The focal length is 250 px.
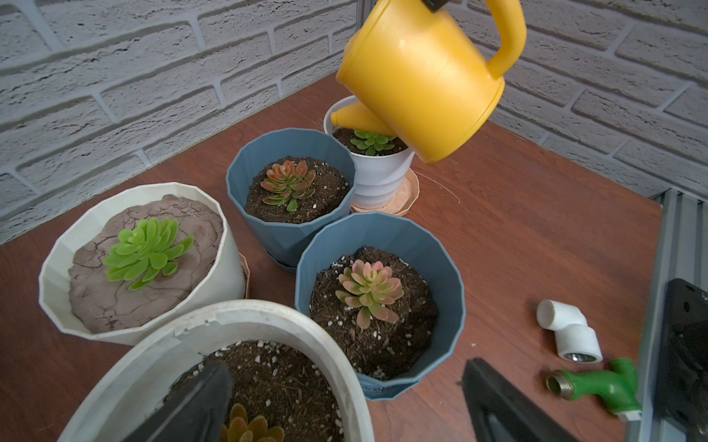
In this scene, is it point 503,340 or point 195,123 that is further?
point 195,123

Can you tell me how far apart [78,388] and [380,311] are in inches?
12.85

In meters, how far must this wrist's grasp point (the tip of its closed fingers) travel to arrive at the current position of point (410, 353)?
0.144

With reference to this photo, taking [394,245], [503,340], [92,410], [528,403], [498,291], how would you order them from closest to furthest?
[528,403], [92,410], [394,245], [503,340], [498,291]

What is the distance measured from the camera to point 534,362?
291mm

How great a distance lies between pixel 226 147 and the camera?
0.468m

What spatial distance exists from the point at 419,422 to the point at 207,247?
0.269 meters

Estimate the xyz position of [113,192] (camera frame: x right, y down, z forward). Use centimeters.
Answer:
(-38.3, -5.5, 40.3)

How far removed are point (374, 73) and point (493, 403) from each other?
0.646 feet

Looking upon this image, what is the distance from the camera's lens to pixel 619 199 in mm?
448

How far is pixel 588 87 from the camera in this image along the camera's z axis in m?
0.452

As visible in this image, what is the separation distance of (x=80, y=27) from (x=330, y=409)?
1.663 feet

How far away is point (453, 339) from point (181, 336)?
0.185 metres

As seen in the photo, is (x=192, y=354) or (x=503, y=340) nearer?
(x=192, y=354)

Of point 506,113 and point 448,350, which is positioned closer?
point 448,350

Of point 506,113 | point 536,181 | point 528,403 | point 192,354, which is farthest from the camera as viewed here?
point 506,113

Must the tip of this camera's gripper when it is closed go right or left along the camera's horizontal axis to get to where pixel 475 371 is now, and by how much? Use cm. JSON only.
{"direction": "right", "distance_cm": 4.5}

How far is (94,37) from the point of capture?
0.328m

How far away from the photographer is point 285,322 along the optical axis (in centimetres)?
16.8

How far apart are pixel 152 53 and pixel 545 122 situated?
72.9 centimetres

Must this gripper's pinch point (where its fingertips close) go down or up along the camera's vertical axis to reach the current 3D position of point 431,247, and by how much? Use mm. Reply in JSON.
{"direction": "up", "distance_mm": 34}

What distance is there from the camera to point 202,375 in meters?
0.084

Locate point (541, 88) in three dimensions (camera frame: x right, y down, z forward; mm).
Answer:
(381, -259, 490)

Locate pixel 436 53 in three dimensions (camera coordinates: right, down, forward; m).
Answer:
(0.064, -0.119, 0.180)

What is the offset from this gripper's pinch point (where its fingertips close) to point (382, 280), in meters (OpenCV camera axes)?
(0.031, -0.006, 0.133)

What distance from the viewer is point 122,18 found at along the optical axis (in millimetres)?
338

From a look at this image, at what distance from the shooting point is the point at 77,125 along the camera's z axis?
359 mm
